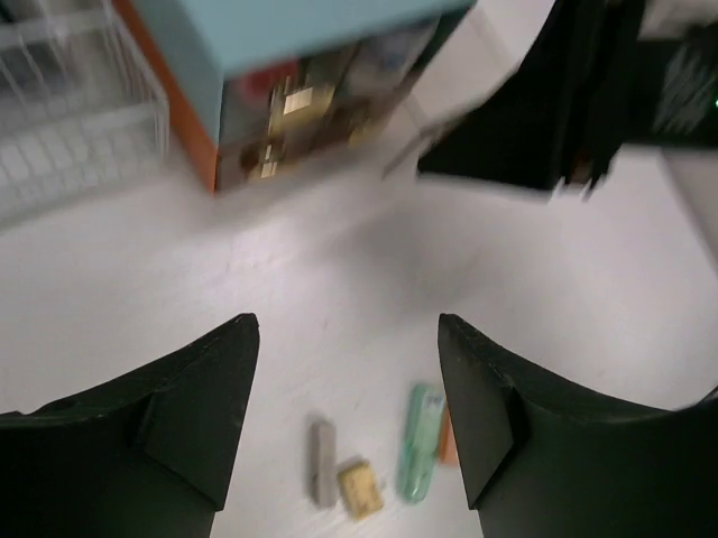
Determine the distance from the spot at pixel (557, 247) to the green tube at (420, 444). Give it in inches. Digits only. 9.1
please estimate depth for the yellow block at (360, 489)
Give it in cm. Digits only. 30.2
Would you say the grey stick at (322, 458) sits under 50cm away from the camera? yes
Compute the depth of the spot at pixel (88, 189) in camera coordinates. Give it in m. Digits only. 0.295
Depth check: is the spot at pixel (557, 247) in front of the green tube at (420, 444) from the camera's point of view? no
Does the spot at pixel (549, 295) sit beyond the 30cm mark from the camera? yes
